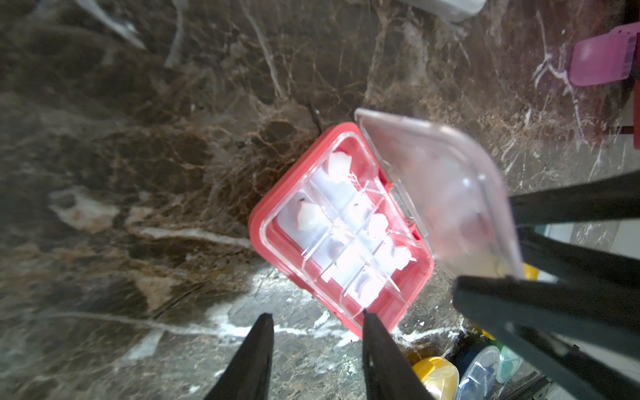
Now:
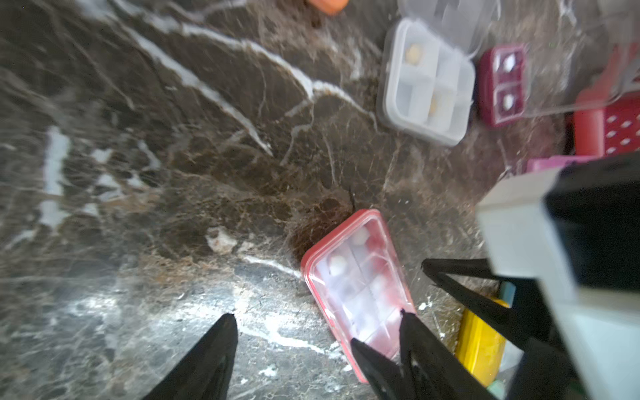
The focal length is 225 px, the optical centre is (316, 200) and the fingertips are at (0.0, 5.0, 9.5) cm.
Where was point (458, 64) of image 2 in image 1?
out of view
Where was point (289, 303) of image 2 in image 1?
[239, 283]
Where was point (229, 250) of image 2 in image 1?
[108, 224]
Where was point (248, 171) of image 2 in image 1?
[100, 81]
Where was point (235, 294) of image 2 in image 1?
[142, 286]
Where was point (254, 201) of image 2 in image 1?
[131, 137]
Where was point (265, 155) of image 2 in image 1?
[128, 48]
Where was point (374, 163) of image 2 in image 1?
[346, 56]
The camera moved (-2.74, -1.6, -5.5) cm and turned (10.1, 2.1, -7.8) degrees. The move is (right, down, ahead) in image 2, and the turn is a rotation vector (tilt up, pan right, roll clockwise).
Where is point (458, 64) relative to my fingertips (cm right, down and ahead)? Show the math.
In image 1: out of view, so can't triangulate
Depth by eye: about 17.9 cm
Right of the camera: about 11.3 cm
Down from the camera: about -10.1 cm
From the fingertips = (right, down, depth) - fingertips = (11.3, -10.1, 17.9) - (0.0, 5.0, 9.5) = (11.3, -15.1, 8.4) cm
Between the fingers? no
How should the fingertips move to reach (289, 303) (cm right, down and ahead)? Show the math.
In image 1: (239, 283)
Lens distortion: small
With the camera's turn undone = (239, 283) rotated by (-10.1, -2.1, 7.8) degrees = (208, 320)
Parallax in x = 208 - 289 = -81 px
Pixels from centre = 208 - 316 = -108 px
Depth = (focal length * move right - pixels from centre * move ahead) / parallax = (225 * (-2.74) - (-108) * (-5.5)) / (-81) = (-616.5 - 594) / (-81) = -1210.5 / (-81) = 14.9 cm
Right of the camera: about -1.8 cm
Down from the camera: about 6.4 cm
From the fingertips = (right, down, depth) - fingertips = (-1.8, 6.4, 14.9) - (0.0, 5.0, 9.5) = (-1.8, 1.4, 5.4) cm
Between the fingers? no
